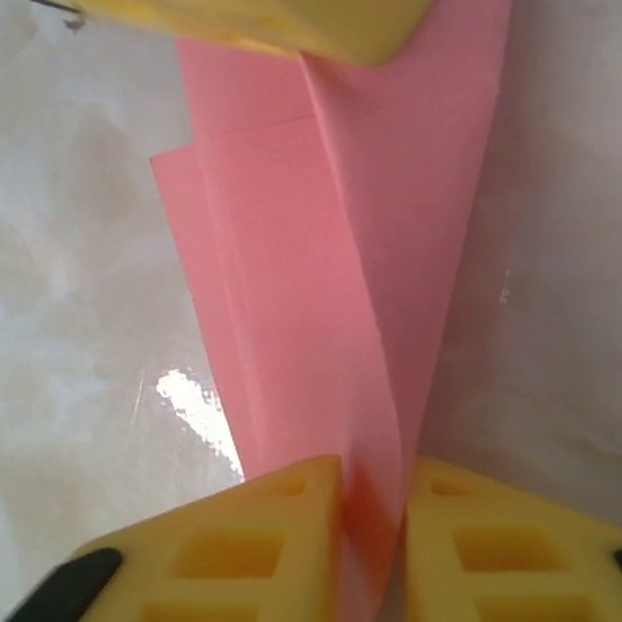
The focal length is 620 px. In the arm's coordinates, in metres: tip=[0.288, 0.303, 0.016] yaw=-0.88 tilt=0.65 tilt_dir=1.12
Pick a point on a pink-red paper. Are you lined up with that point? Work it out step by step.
Pink-red paper: pixel (321, 190)
Going straight down, the gripper lands at: (372, 485)
Offset right in the image ≈ -0.008 m
Offset up in the image ≈ 0.045 m
Image right, in the arm's axes = (cos(yaw), sin(yaw)) = (cos(-0.88), sin(-0.88)) = (0.637, -0.771)
Image up, in the arm's axes = (-sin(yaw), cos(yaw)) = (0.771, 0.637)
Move = offset right × image right + offset up × image up = -0.008 × (0.637, -0.771) + 0.045 × (0.771, 0.637) = (0.030, 0.035) m
Target = tip + move = (0.288, 0.303) + (0.030, 0.035) = (0.318, 0.338) m
Length of the move = √(0.030² + 0.035²) = 0.046 m
Lined up (within 0.02 m)? 0.046 ≥ 0.02, so no
